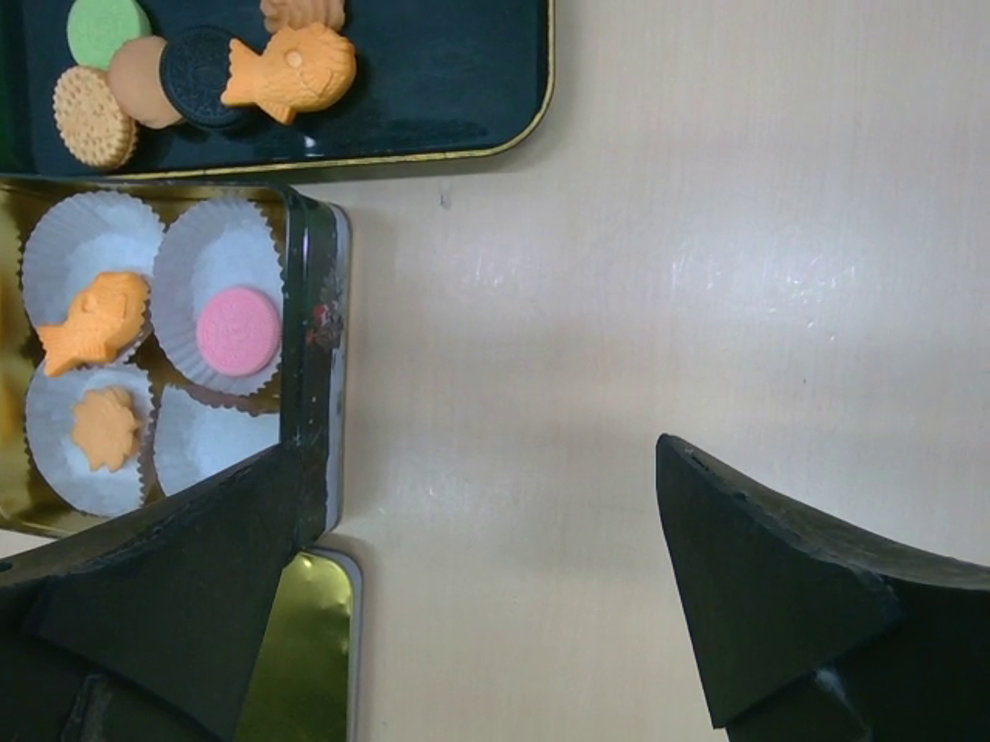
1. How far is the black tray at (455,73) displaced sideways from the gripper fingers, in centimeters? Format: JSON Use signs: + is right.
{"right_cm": -1.3}
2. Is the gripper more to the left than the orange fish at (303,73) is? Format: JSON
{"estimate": false}
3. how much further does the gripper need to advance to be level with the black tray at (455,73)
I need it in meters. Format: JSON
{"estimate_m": 0.207}
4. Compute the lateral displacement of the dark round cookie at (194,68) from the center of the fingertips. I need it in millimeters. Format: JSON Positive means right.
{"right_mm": -136}
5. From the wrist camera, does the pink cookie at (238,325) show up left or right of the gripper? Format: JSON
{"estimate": "left"}
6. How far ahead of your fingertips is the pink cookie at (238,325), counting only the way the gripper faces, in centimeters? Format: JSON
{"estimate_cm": 13.1}
